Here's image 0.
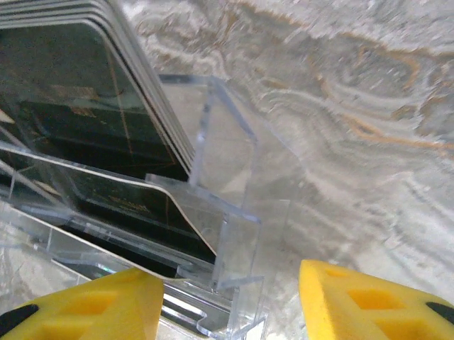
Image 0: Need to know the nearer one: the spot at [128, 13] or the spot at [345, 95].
the spot at [345, 95]
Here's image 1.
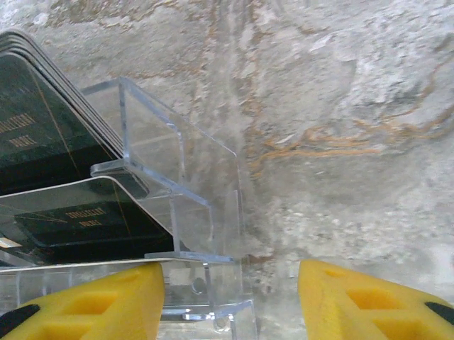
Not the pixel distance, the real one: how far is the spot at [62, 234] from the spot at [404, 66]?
173mm
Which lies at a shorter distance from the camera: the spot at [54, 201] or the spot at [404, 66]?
the spot at [54, 201]
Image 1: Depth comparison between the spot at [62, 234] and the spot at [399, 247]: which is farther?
the spot at [399, 247]
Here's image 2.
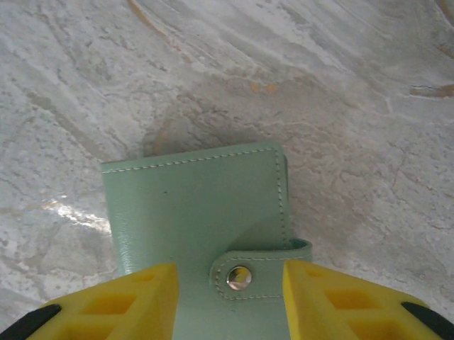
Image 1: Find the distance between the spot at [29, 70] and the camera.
60mm
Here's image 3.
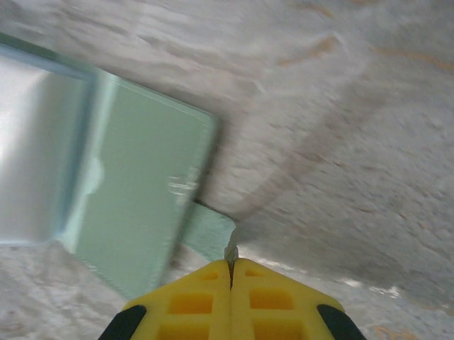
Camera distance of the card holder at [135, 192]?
138mm
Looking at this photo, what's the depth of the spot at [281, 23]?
111mm
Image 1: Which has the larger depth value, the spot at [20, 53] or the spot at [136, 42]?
the spot at [136, 42]
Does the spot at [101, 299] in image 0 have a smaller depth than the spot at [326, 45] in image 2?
yes
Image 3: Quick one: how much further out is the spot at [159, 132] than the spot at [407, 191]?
28mm
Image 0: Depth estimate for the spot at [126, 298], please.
68mm
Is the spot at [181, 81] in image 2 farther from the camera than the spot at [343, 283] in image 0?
yes
